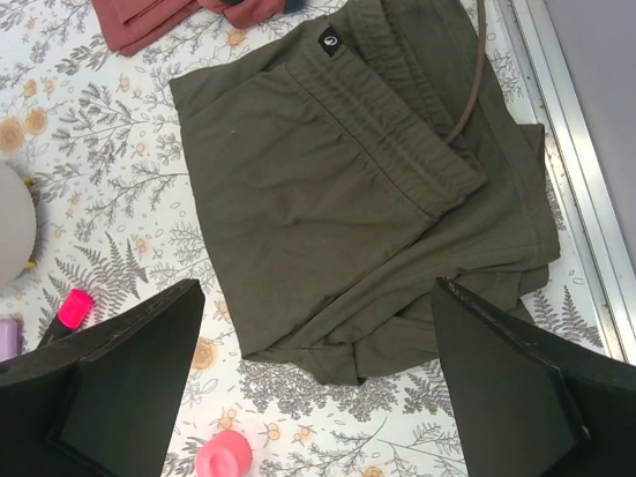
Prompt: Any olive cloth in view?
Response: Yep.

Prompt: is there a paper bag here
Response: Nope.

